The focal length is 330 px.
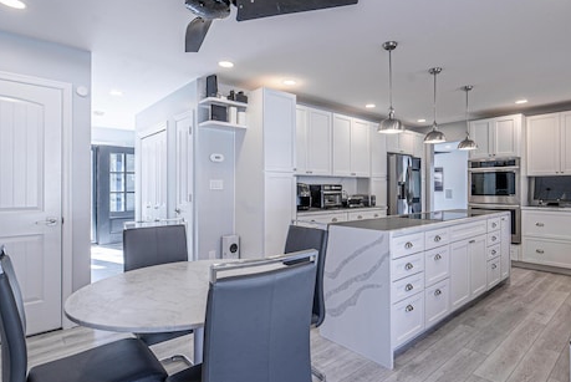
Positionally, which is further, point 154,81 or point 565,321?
point 154,81

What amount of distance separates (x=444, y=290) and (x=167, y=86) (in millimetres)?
3895

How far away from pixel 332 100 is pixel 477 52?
2169 millimetres

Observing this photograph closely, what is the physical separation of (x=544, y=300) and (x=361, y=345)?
2424 mm

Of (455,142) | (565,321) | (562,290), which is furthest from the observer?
(455,142)

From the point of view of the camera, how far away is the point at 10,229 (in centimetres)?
299

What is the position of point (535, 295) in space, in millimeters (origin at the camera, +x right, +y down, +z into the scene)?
(2853, 1189, 3546)

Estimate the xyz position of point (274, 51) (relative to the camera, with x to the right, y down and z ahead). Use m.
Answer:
(-0.09, -1.30, 3.11)

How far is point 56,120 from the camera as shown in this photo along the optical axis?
318cm

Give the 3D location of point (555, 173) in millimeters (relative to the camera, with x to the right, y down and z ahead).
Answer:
(3994, -258, 4562)

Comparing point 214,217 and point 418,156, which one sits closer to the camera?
point 214,217

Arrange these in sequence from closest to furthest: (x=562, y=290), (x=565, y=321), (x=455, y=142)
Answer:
(x=565, y=321), (x=562, y=290), (x=455, y=142)

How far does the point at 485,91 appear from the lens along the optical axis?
4.13 metres

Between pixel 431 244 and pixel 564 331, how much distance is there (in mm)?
1441

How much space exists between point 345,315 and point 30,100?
3.20 meters

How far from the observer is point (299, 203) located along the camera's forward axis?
4471 mm

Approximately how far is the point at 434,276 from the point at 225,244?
7.90 ft

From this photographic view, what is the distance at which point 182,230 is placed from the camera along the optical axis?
2.52 m

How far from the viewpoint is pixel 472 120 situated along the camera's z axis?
5569mm

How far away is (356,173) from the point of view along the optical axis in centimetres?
506

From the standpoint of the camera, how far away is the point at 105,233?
7.42 m

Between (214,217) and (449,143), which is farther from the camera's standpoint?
(449,143)

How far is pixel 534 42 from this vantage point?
8.90 ft
